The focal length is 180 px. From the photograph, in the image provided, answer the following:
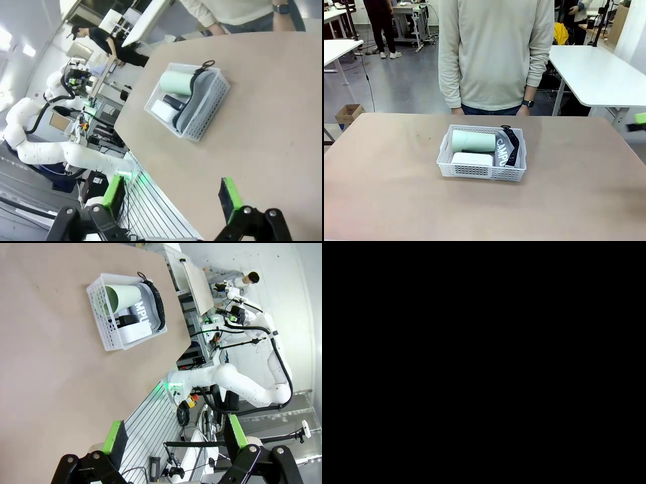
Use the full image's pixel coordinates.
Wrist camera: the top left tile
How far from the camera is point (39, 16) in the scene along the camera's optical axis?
221.2 centimetres

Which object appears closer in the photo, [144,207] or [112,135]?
[144,207]

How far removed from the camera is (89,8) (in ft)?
15.940

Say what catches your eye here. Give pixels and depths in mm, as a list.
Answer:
- basket (208, 112): 484 mm

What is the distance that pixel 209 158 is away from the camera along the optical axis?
463mm

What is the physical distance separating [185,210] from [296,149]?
318 mm

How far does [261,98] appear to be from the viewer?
39.9 cm

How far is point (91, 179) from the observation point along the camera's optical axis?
2.140 metres

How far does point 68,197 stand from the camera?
3.000 m

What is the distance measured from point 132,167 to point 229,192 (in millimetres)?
951

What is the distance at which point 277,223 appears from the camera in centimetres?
7.3

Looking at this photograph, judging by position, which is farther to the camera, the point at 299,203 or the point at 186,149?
the point at 186,149

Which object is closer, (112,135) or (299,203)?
(299,203)

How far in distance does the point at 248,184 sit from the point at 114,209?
331mm

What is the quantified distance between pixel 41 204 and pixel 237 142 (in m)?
3.342

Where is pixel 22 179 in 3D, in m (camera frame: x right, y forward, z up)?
(-2.686, 2.697, -1.071)

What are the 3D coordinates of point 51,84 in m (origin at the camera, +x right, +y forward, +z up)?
(-0.604, 0.857, 0.220)

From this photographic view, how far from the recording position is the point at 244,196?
34.2 centimetres
